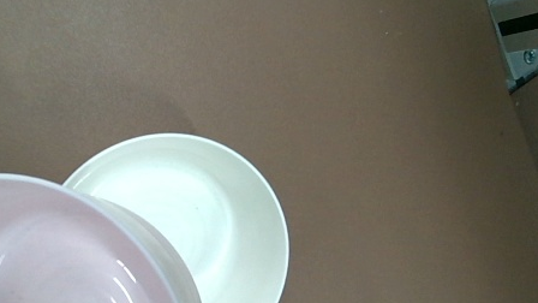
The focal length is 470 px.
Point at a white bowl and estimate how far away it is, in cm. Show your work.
Location: (211, 205)
Opposite edges: (126, 140), (278, 301)
Apparent size = sqrt((278 - 126)^2 + (301 - 140)^2) = 221 px
Real size ≈ 10.7 cm
Depth = focal length * real size / apparent size = 470 * 10.7 / 221 = 22.8 cm
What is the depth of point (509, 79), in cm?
33.7
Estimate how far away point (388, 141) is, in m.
0.306
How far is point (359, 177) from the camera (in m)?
0.301
